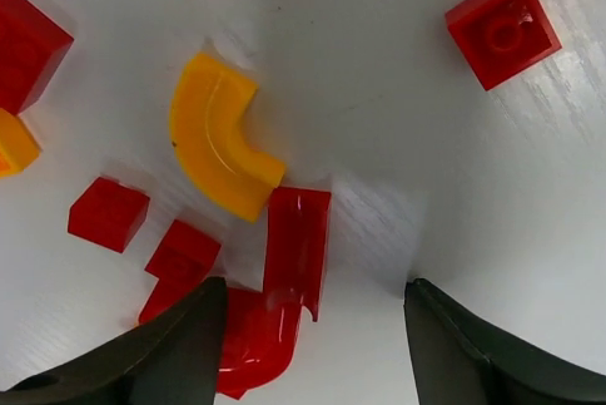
If the red cube @ (14, 50) is tapped gently on its left side as the camera sees it, so it shifts a bit, are the orange curved plastic brick @ (214, 133) and the red cube @ (14, 50) closer together or further apart afterwards?
=> closer together
Swiping the red cube @ (14, 50) toward the gripper: right or left, from the camera's view?
=> right
